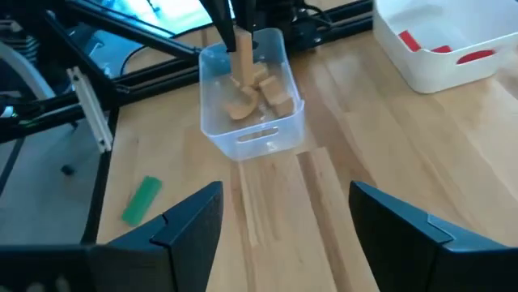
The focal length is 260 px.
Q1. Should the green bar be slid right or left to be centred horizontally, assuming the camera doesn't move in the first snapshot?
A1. right

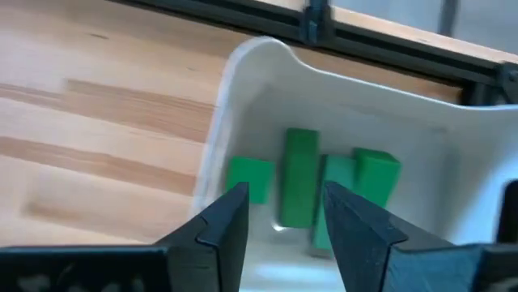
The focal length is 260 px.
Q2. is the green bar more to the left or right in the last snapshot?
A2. right

